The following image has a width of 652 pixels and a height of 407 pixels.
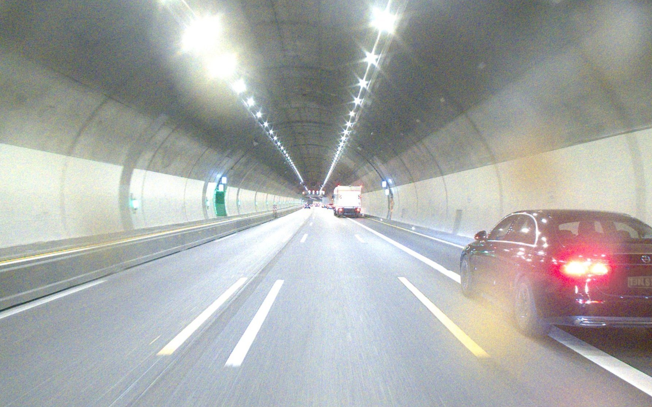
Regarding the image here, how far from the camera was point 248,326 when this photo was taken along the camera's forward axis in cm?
712

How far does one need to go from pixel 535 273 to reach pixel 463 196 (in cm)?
2287

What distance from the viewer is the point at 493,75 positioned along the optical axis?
58.2 ft

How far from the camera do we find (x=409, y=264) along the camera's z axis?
50.5 ft

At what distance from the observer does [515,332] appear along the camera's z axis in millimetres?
7139

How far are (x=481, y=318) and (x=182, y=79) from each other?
21.7 m

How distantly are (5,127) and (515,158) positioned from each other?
53.7 feet

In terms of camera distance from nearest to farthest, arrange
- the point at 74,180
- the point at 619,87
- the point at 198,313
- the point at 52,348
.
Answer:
the point at 52,348 < the point at 198,313 < the point at 619,87 < the point at 74,180

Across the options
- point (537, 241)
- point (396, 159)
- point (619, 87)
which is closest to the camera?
point (537, 241)

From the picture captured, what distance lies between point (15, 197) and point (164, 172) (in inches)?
673

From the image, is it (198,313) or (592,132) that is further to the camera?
(592,132)

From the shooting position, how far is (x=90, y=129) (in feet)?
76.4

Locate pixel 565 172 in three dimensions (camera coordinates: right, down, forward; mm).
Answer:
(6777, -831, 16508)

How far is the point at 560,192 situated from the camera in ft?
55.9

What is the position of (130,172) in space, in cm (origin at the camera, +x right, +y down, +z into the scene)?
(-992, -148, 3004)

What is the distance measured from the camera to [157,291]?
32.3 ft

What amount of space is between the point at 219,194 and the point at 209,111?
26.2 metres

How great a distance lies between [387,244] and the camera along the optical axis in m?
23.4

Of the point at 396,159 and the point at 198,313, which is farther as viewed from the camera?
the point at 396,159

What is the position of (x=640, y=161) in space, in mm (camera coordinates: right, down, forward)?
(6794, -865, 12584)

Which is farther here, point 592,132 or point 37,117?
point 37,117

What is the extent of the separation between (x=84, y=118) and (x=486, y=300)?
18030mm

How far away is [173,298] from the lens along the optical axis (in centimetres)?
921
